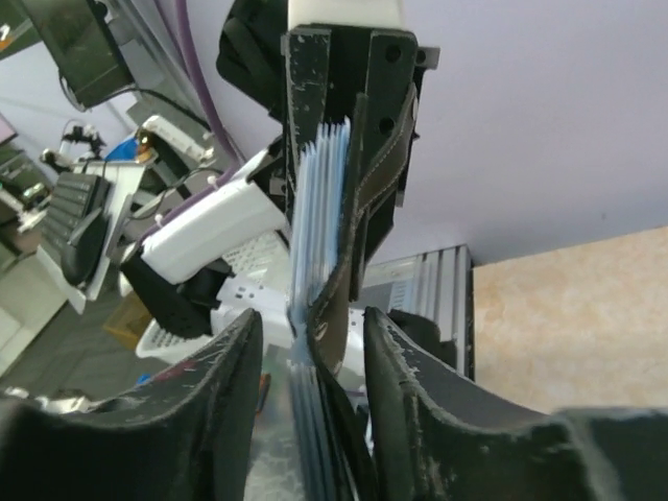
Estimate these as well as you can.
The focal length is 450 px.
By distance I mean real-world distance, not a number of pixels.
Calculate the distance from the point at (x=526, y=137) to the point at (x=514, y=359).
Answer:
I get 308 mm.
Estimate depth: the point at (x=514, y=359).
Answer:
Maybe 579 mm.
Say whether the point at (x=34, y=273) sits closer to the lens than the point at (x=278, y=408) does. Return a boolean.
Answer:
False
What's the distance to the point at (x=123, y=70) from the camera position?
Answer:
526 mm.
